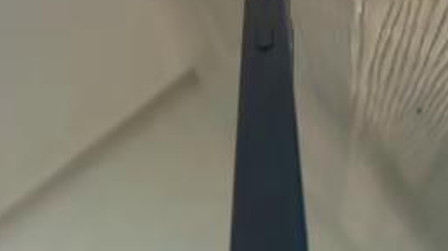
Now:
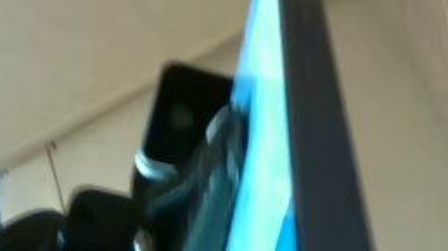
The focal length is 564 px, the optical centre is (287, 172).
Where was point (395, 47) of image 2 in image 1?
[238, 130]
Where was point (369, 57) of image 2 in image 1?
[217, 144]
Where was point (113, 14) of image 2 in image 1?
out of view
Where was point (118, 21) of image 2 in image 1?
out of view
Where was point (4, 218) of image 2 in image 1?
out of view
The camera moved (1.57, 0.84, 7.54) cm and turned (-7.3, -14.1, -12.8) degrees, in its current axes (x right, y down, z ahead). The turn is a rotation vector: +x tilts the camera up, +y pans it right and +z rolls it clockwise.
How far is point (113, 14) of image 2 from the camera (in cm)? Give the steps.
Match in image 1: out of view, so can't triangulate
Depth by eye: about 71.1 cm
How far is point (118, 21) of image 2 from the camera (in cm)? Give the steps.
Match in image 1: out of view, so can't triangulate
Depth by eye: about 72.4 cm
